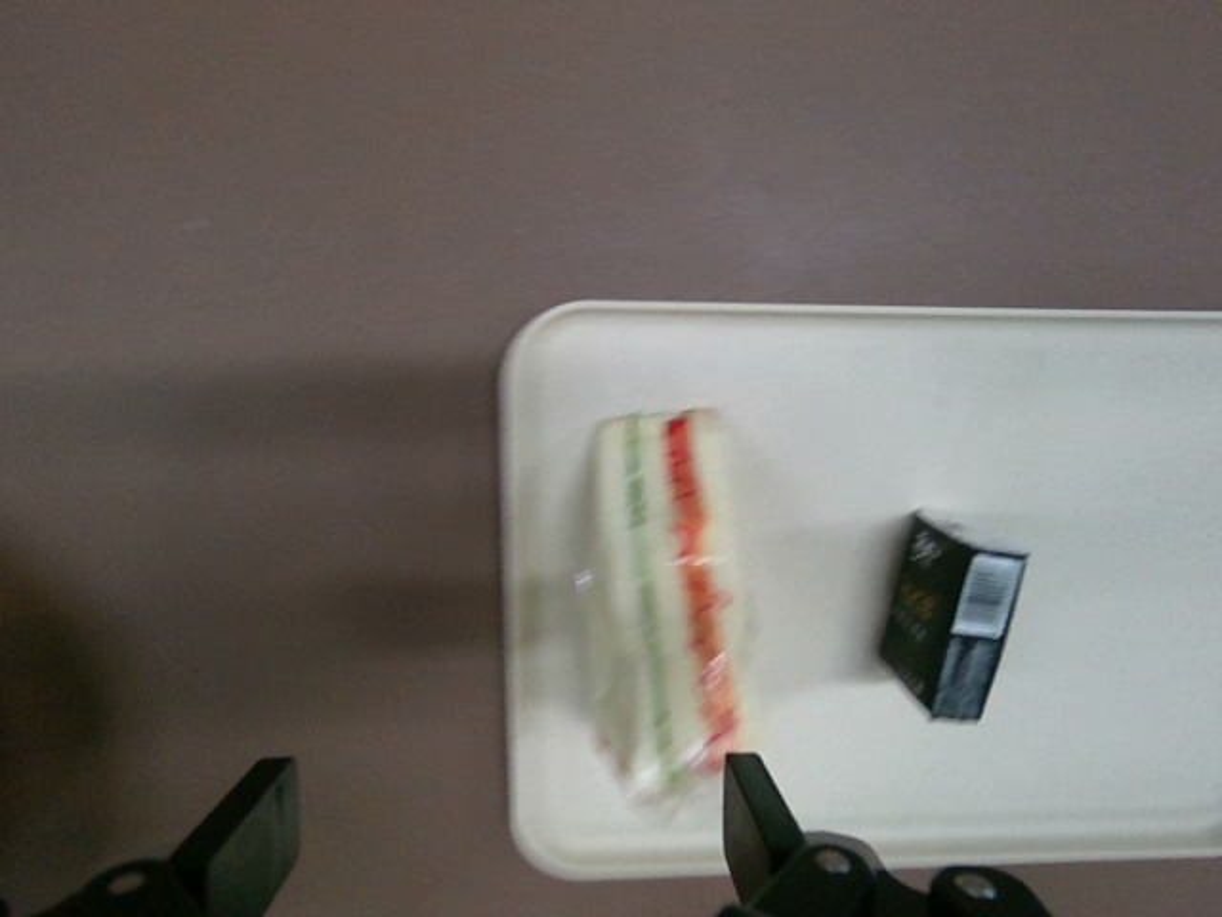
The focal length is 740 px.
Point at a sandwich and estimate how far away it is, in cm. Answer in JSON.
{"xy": [667, 595], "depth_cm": 27.2}
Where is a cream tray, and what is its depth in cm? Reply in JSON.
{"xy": [1068, 423], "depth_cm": 33.4}
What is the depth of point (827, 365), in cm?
32.2
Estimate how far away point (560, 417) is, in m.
0.318
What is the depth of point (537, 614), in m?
0.334
